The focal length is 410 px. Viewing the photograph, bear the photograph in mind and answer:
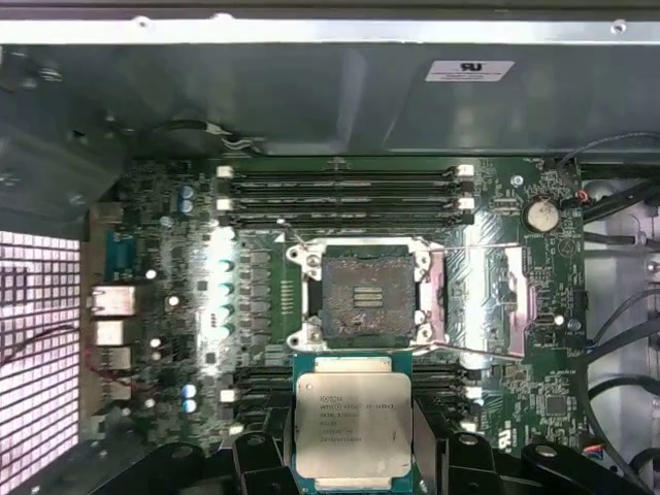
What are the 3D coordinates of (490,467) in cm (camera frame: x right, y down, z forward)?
(3.9, 5.1, 9.7)

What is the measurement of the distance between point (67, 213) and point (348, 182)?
158 mm

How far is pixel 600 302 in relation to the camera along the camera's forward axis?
10.97 inches

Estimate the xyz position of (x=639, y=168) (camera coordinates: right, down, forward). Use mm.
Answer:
(219, -60, 284)

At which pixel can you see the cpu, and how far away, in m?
[353, 418], 0.150 m

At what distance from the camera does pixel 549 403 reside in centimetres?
26.2

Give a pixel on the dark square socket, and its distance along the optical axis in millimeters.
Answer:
(363,299), 260 millimeters

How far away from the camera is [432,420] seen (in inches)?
5.03

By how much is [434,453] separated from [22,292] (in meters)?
0.18

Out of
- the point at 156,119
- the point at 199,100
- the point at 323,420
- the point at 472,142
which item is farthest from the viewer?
the point at 472,142

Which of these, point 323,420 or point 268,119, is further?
point 268,119

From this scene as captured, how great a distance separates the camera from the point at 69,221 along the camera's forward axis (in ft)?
0.69

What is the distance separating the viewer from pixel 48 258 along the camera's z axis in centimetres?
19.9

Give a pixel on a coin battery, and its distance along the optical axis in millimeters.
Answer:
(538, 216), 261 millimeters

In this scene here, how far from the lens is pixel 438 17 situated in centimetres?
11.7

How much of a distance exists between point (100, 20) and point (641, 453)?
13.96 inches

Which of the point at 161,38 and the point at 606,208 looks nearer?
the point at 161,38

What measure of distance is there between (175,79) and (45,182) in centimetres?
7.4

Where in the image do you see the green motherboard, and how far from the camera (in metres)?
(516,341), 0.261 metres

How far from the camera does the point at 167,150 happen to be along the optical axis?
0.826 ft

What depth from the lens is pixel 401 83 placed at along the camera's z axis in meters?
0.17
